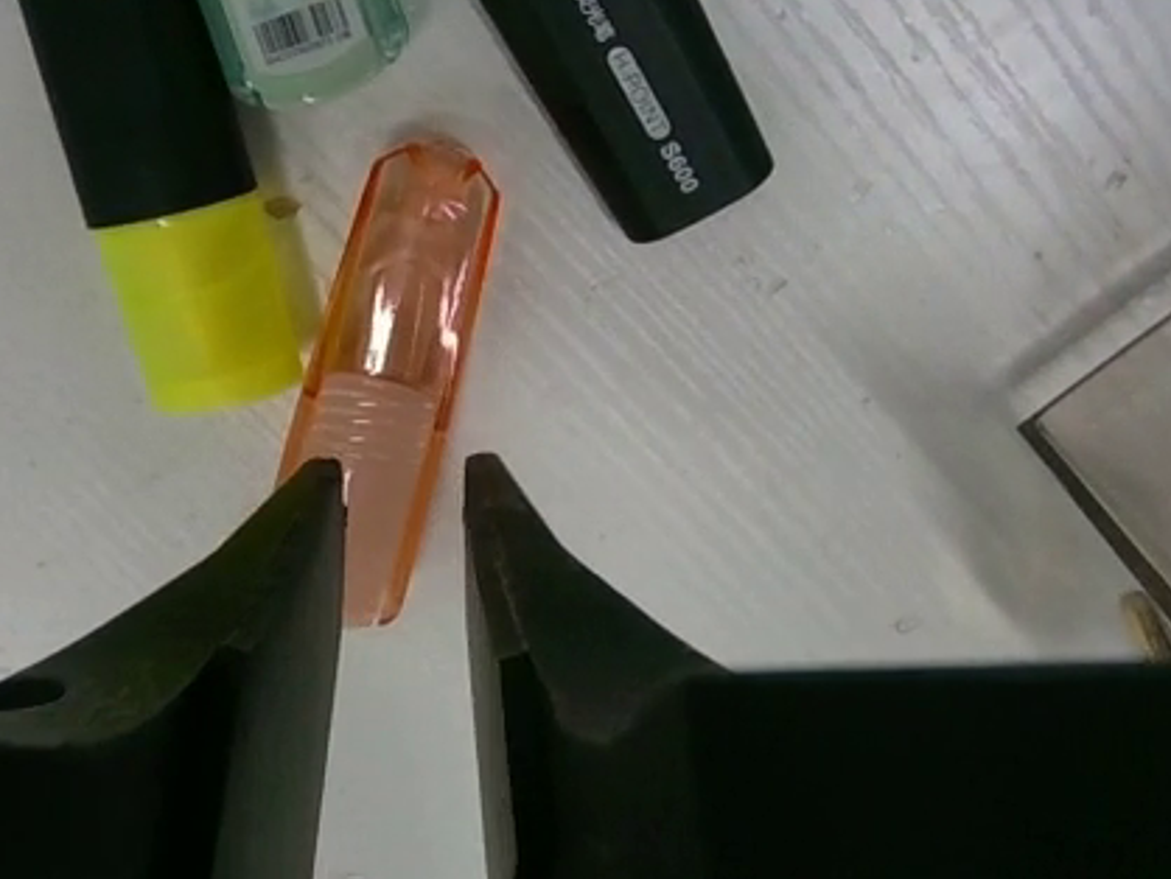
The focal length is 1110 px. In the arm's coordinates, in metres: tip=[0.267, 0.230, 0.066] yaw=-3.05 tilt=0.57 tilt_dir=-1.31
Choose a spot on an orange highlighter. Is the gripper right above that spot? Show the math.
Orange highlighter: pixel (416, 300)
Going straight down, the gripper lands at: (429, 399)
Gap right in the image ≈ -0.003 m
Gap up in the image ≈ 0.016 m
Image right, in the arm's axes = (cos(yaw), sin(yaw)) = (cos(-3.05), sin(-3.05)) = (-0.996, -0.091)
Image up, in the arm's axes = (-sin(yaw), cos(yaw)) = (0.091, -0.996)
Move = gap right * image right + gap up * image up = -0.003 * (-0.996, -0.091) + 0.016 * (0.091, -0.996) = (0.004, -0.016) m
Goal = tip + move = (0.267, 0.230) + (0.004, -0.016) = (0.271, 0.214) m
Length of the move = sqrt(0.004^2 + (-0.016)^2) = 0.016 m
Lined up (within 0.02 m)? 0.016 < 0.02, so yes
